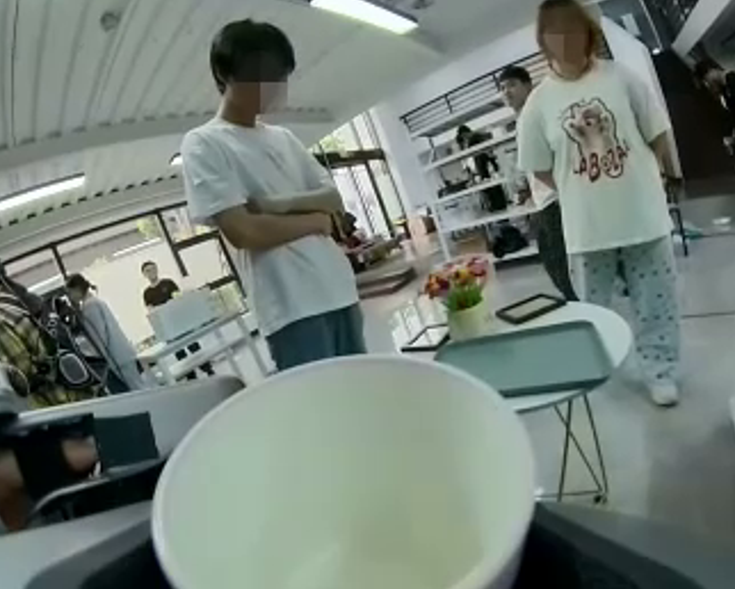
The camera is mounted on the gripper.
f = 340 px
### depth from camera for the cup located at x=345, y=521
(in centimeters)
About 7.9 cm.

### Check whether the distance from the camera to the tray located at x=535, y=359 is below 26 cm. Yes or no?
No.

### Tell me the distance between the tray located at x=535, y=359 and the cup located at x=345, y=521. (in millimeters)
About 621 mm.

